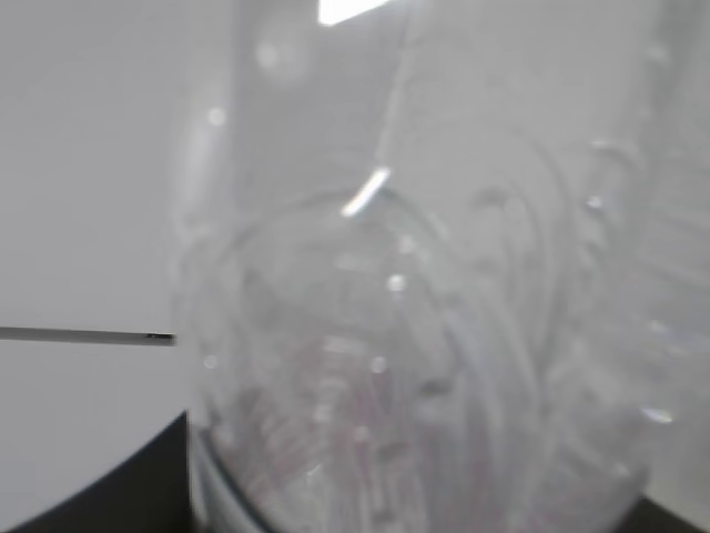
Could you estimate how far the spot at pixel (700,423) is from the camera?
0.252 meters
Q: distance between the spot at pixel (700,423) and the spot at pixel (93,259)?
0.355 meters
Find the distance between the spot at pixel (112,22) and the camera.
0.353 meters
i need the depth for the spot at pixel (63,156)
0.353 meters
Using depth, how far is the spot at pixel (118,445) from the spot at pixel (63,156)?
0.196 meters
Estimate how far from the lens the spot at pixel (133,394) is.
0.373 meters
Distance of the spot at pixel (56,408) from the lens?
0.361 meters
